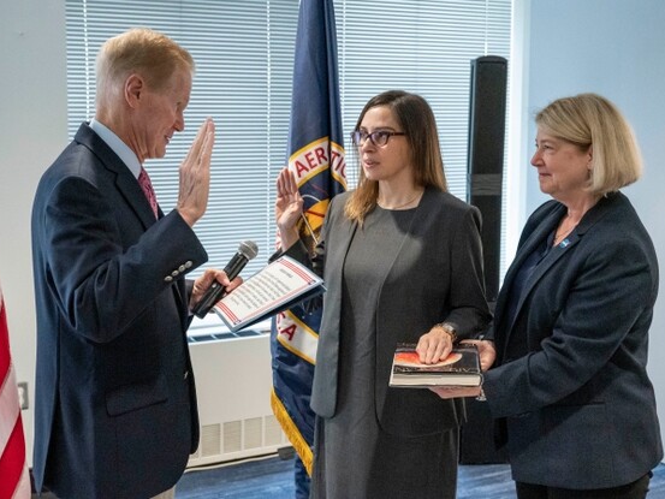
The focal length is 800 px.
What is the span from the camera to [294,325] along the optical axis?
10.1ft

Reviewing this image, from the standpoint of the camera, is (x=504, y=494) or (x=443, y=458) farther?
(x=504, y=494)

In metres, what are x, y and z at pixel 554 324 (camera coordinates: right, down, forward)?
(0.51, 0.17, 1.84)

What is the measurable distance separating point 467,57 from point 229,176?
155cm

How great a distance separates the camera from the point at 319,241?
2.53 meters

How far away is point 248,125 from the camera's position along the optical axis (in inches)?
152

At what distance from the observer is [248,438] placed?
380cm

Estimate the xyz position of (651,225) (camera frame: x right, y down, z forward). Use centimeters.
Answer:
(149, -11, 374)

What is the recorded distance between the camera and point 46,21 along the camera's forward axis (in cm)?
320

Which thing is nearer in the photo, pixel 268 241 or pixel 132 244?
pixel 132 244

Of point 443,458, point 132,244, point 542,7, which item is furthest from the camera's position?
point 542,7

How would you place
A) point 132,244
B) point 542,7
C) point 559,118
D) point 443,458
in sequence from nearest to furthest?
point 132,244
point 559,118
point 443,458
point 542,7

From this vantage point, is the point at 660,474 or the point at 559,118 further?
the point at 660,474

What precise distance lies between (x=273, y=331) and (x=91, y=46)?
1482 mm

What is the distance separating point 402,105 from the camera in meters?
2.29

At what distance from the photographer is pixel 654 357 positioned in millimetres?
3768

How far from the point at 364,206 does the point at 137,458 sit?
104cm

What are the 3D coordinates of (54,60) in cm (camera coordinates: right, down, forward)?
(-111, -76, 323)

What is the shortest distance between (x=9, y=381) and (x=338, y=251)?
944 millimetres

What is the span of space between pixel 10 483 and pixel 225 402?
1965mm

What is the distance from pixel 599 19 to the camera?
3950 mm

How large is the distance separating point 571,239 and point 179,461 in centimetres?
100

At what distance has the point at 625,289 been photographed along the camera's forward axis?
1717 millimetres
